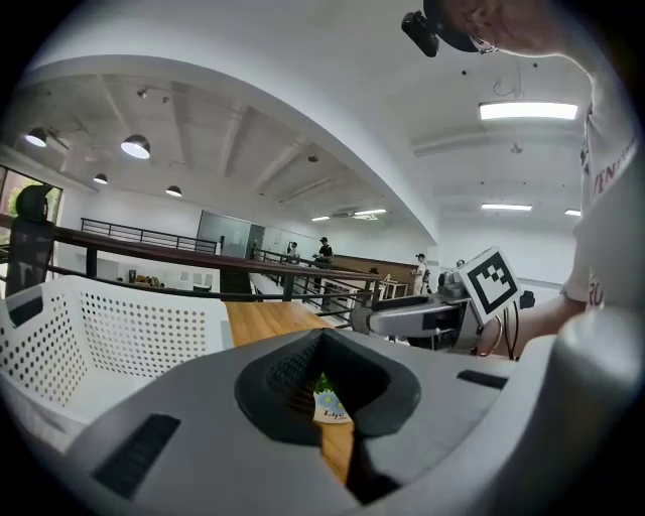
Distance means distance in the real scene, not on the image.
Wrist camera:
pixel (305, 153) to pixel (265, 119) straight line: 1.2 m.
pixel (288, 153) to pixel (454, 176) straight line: 4.0 m.
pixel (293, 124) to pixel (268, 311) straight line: 1.4 m.
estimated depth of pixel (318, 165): 3.7 m.
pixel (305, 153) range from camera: 3.3 m.
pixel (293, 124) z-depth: 1.0 m.
